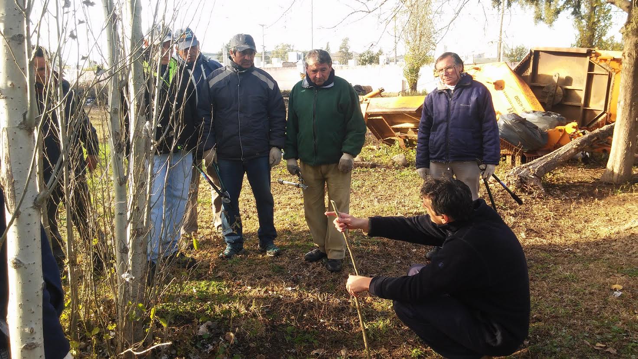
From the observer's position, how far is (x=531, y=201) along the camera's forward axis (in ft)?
20.1

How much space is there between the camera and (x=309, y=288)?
3.80 meters

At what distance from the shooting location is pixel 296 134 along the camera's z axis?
4.18 m

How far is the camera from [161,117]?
2.70m

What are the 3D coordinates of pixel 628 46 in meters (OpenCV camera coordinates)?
(4.15, -1.78, 6.44)

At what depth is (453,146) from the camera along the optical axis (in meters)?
4.30

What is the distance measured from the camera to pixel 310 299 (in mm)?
3643

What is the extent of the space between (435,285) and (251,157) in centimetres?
214

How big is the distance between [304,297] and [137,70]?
2.07 metres

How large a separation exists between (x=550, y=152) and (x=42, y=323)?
6.95m

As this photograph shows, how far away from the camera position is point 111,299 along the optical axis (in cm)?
285

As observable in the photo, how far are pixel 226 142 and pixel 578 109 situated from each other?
679cm

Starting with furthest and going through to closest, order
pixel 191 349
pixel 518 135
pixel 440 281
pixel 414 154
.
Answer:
pixel 414 154 > pixel 518 135 > pixel 191 349 > pixel 440 281

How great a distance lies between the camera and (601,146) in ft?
24.7

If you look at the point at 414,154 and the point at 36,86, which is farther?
the point at 414,154

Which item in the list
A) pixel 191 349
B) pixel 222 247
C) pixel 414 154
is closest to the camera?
pixel 191 349

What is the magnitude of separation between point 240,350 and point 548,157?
5.14 m

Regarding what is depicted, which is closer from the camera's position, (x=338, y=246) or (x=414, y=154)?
(x=338, y=246)

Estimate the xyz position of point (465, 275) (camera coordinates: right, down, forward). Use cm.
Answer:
(74, 48, 244)

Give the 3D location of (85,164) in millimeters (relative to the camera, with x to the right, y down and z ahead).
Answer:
(-1472, -92, 3031)

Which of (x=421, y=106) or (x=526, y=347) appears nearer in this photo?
(x=526, y=347)

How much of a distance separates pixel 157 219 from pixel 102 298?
3.65 feet

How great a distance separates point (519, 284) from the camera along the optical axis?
2.49 meters
